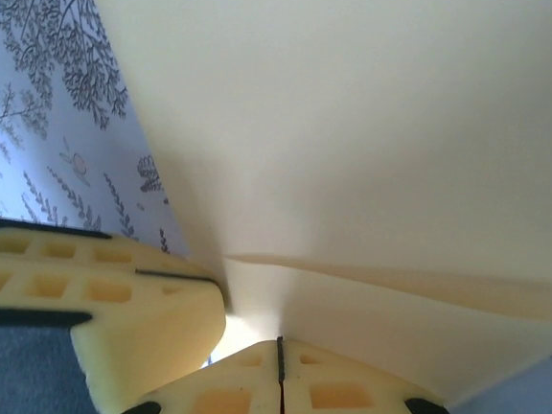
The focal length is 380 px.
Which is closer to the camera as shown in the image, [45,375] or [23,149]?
[45,375]

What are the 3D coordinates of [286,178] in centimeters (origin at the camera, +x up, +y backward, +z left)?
(0.6, -7.5, -0.2)

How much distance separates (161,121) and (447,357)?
3.17 inches

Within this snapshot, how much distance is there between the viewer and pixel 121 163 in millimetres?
111

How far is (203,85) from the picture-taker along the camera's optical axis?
80mm

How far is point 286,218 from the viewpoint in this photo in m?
0.08

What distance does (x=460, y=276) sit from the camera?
6.0cm

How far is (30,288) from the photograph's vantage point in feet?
0.25

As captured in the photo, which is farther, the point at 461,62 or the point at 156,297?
the point at 156,297

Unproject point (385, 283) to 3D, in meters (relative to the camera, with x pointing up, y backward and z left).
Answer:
(-0.014, -0.068, -0.020)

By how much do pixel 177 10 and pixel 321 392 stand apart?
8.0 centimetres

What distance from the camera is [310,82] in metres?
0.06

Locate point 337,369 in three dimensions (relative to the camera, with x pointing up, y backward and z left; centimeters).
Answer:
(-3.2, -7.3, -1.2)

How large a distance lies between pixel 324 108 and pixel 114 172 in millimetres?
78

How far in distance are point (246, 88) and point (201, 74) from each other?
12mm

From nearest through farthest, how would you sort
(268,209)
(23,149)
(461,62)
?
(461,62) → (268,209) → (23,149)

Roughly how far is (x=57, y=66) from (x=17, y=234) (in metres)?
0.05

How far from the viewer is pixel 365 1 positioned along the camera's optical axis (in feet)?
0.18

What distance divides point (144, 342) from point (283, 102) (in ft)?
0.18

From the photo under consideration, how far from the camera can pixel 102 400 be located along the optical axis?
0.07 metres

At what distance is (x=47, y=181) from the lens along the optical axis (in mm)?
152

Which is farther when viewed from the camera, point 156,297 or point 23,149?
point 23,149

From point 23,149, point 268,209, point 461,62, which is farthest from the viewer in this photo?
point 23,149
